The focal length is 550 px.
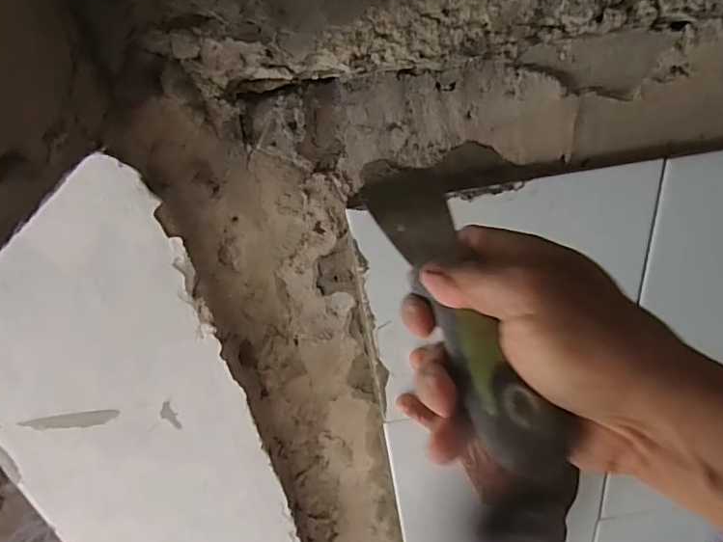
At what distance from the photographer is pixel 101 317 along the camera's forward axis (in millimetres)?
347

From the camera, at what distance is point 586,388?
180 millimetres

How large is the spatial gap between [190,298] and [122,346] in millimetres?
60

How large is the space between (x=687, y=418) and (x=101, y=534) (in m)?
0.466

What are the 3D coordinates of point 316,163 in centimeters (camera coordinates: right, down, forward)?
(-2.7, -6.5, 33.3)

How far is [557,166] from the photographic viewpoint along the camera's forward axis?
0.340m

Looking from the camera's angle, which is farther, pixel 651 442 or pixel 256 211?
pixel 256 211

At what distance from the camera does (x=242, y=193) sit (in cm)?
33.6

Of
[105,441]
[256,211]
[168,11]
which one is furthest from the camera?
[105,441]

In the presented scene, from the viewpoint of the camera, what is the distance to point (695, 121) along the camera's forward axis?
0.328 meters

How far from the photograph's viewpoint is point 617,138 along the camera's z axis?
0.331 m

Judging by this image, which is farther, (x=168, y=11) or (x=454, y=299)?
(x=168, y=11)

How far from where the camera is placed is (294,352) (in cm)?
41.4

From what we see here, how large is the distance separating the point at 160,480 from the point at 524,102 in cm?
38.5

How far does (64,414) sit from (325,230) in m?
0.220

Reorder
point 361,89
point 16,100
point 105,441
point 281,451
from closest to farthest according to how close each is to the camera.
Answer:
point 16,100
point 361,89
point 105,441
point 281,451

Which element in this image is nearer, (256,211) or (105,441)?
(256,211)

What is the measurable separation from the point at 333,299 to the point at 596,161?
0.195 metres

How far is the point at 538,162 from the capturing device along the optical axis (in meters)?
0.338

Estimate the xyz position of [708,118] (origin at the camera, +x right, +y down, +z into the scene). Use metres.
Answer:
(0.212, -0.094, 0.327)

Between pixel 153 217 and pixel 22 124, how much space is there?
0.106m

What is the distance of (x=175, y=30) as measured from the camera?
279mm

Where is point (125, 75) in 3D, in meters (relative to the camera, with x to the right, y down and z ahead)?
(-0.122, -0.101, 0.289)
